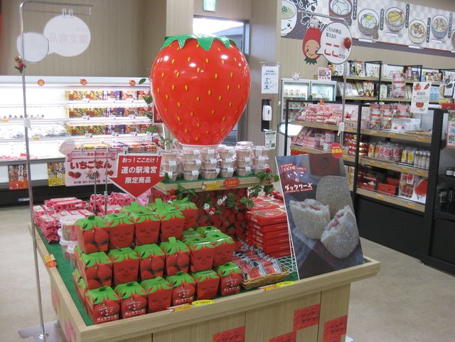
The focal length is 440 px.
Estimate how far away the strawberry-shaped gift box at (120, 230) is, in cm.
197.7
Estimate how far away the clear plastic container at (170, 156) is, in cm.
251.6
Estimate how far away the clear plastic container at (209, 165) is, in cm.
256.4
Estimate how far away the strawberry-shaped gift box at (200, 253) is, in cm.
199.9
